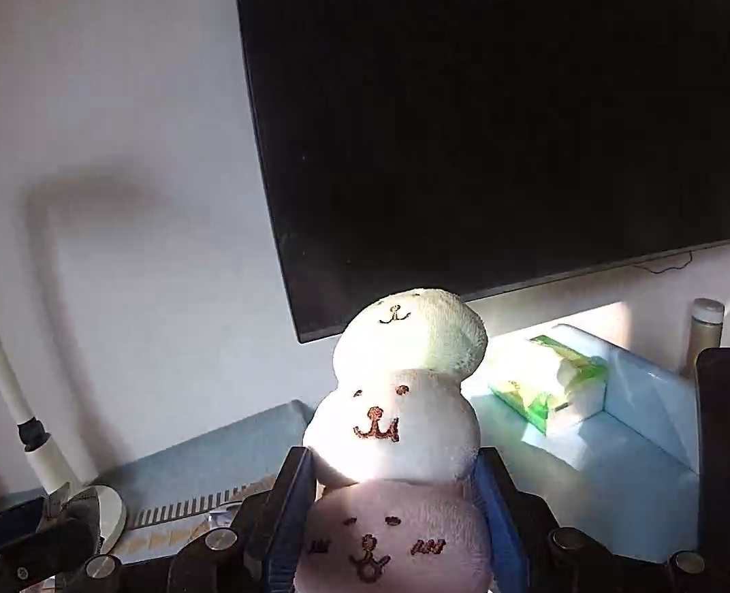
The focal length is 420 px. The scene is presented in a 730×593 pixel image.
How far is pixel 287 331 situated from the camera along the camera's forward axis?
492 millimetres

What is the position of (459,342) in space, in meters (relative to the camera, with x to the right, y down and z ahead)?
(0.030, 0.014, 0.130)

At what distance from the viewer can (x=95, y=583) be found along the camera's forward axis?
0.05 meters

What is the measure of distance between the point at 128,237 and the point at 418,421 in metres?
0.43

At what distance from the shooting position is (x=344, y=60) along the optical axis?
1.117 ft

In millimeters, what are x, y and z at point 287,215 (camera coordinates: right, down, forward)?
(-68, -72, 362)

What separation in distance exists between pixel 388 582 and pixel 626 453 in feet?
1.31

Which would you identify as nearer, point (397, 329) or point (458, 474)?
point (458, 474)

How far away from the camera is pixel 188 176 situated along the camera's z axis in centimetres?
42.4

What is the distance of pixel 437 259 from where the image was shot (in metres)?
0.40

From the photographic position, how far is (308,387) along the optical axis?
513 millimetres

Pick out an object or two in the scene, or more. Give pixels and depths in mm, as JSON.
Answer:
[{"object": "plush toy", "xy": [398, 447], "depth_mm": 103}]

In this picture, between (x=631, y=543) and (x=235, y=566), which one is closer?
(x=235, y=566)

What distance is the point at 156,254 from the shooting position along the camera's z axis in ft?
1.42

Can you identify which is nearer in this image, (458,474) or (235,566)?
(235,566)

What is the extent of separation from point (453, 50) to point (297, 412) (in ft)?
1.47

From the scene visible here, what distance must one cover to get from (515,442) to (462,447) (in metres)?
0.37

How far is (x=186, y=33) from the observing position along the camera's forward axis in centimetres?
38.2
